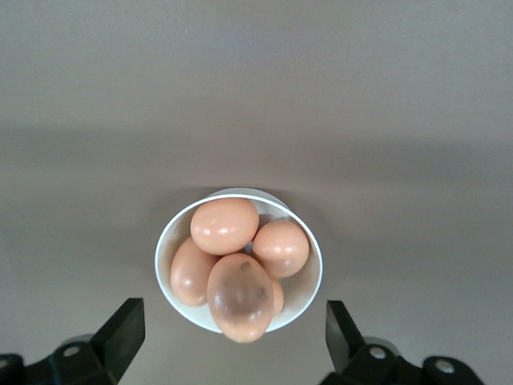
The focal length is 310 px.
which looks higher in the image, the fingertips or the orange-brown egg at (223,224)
the orange-brown egg at (223,224)
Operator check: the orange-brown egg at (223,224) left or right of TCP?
left
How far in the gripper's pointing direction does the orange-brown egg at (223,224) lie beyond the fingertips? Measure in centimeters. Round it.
5 cm
